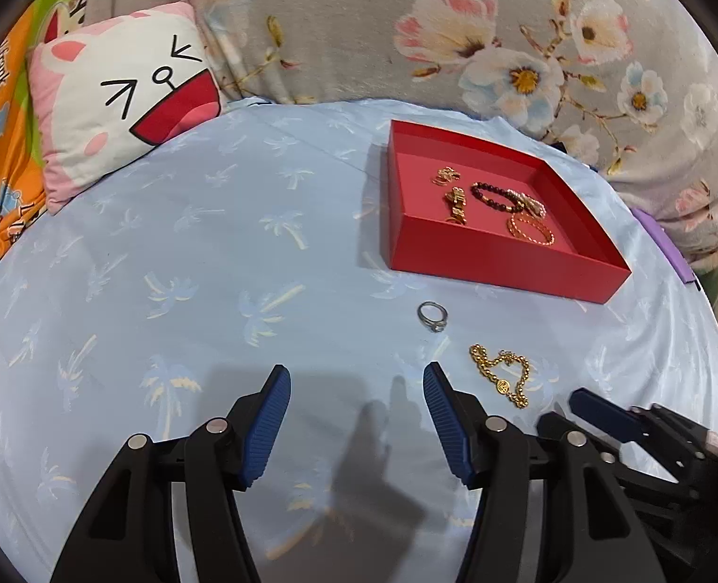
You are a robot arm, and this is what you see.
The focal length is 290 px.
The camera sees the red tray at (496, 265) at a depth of 0.200 m.
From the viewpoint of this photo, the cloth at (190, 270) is 0.190 m away.
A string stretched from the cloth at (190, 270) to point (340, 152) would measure 0.242 m.
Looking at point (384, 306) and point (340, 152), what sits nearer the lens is point (384, 306).
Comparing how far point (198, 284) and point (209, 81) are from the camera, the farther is point (209, 81).
